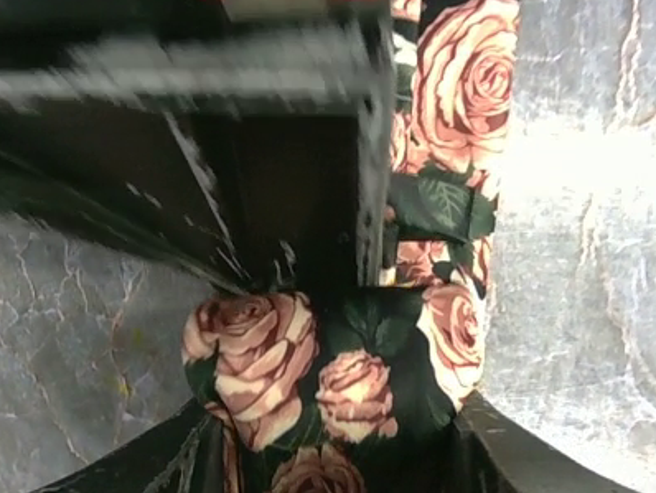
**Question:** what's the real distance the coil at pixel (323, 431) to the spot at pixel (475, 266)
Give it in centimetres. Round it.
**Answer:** 4cm

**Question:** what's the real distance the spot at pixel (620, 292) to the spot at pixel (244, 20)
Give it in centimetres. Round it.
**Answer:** 13cm

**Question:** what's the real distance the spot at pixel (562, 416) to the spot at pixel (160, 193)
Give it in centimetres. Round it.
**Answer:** 11cm

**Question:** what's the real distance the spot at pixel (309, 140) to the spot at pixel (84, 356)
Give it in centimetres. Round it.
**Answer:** 11cm

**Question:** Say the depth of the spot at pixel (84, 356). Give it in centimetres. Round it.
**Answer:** 16cm

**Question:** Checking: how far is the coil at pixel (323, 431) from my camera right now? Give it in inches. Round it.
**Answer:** 4in

